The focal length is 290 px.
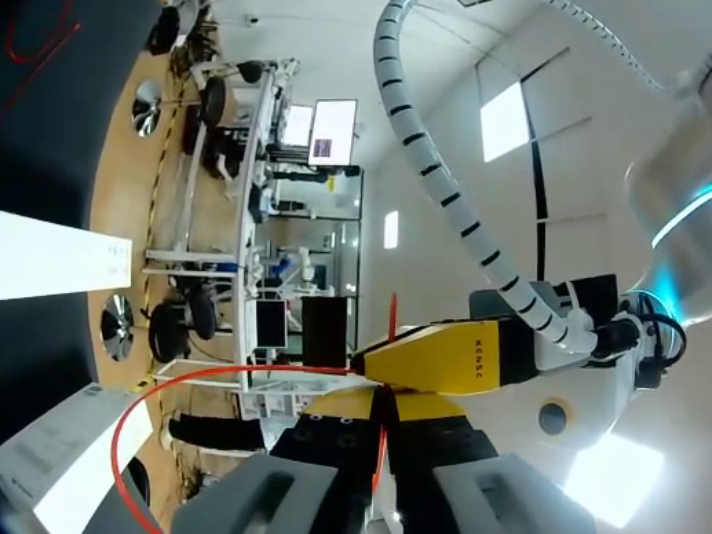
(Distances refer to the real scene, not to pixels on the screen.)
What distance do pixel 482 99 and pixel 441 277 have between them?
6.471ft

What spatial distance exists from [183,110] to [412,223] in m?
3.251

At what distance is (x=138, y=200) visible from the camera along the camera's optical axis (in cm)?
144.7

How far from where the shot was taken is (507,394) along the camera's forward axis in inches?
74.83

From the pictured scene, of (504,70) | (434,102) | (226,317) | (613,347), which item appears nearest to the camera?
(613,347)

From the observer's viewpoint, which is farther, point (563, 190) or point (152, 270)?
point (152, 270)

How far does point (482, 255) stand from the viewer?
77mm

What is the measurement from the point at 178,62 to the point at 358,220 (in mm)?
4722

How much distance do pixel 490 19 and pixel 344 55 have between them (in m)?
1.496

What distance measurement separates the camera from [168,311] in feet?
4.415

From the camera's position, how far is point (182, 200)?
7.207 ft

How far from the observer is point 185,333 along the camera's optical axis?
2221 mm

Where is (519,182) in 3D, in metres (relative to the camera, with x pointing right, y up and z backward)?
(1.235, 0.645, -1.888)

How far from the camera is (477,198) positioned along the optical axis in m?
2.488

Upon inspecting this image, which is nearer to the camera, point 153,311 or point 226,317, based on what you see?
point 153,311

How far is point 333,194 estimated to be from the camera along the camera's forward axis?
583.7 cm

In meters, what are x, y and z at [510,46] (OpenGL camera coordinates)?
(1.316, 1.977, -1.747)

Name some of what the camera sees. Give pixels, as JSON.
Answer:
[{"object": "red tape", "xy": [114, 453]}]
